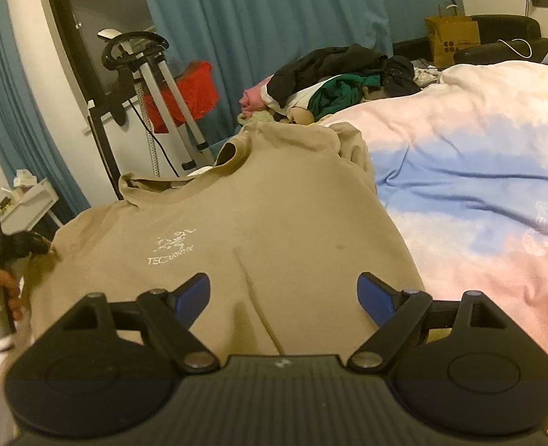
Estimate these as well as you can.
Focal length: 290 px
Looking at the spot at pixel <319, 368> and the spot at pixel <100, 87>, the one further back is the spot at pixel <100, 87>.
Looking at the spot at pixel <432, 315> and the spot at pixel <468, 89>, the one further back is the spot at pixel <468, 89>.
Looking at the spot at pixel <183, 92> and the spot at pixel <134, 102>, the one further back is the spot at pixel <134, 102>.
Looking through the camera, the spot at pixel <171, 19> is about 43.4 in away.
As the crow flies, the spot at pixel <432, 315> to the spot at pixel <319, 368> is 1.9 in.
The estimated distance from the spot at pixel <183, 92> to the spot at pixel <171, 19> is 20.1 in.
